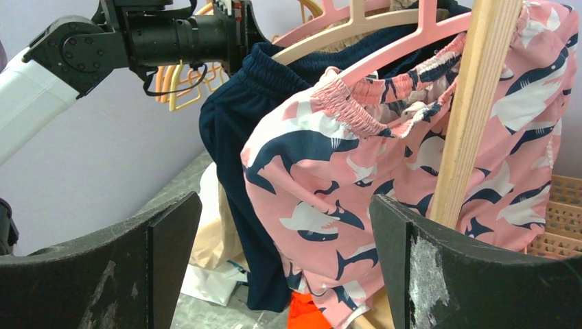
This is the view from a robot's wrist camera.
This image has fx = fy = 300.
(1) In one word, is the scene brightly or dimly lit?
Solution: Brightly
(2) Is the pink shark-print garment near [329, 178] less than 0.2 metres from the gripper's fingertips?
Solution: yes
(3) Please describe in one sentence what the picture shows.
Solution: The picture shows clothing on pink hangers beside a wooden post, with a robotic arm at the upper left and dark gripper fingers in the foreground.
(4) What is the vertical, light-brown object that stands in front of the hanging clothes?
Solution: A wooden post
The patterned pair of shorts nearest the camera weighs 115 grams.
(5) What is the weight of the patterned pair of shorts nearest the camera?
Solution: 115 grams
